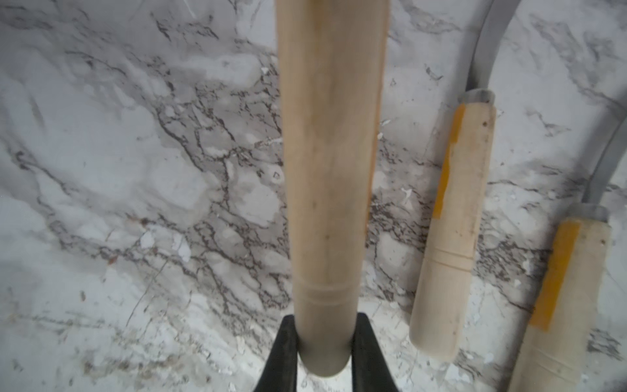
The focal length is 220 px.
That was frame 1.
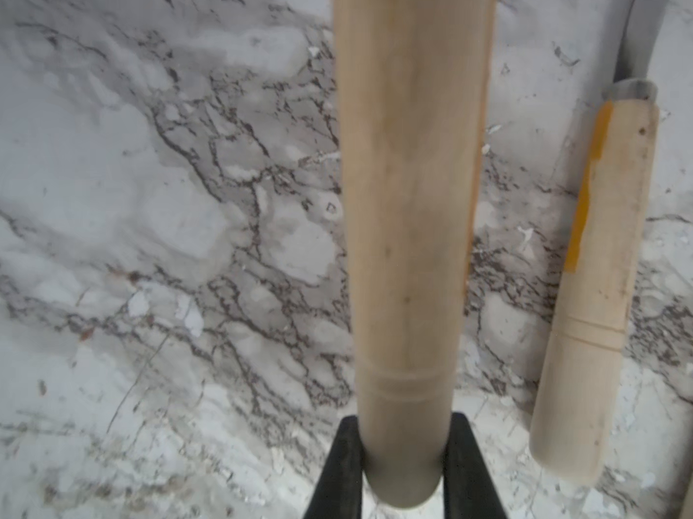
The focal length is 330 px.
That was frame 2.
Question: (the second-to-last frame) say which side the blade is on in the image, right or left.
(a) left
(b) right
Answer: (b) right

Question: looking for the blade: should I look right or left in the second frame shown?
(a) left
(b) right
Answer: (b) right

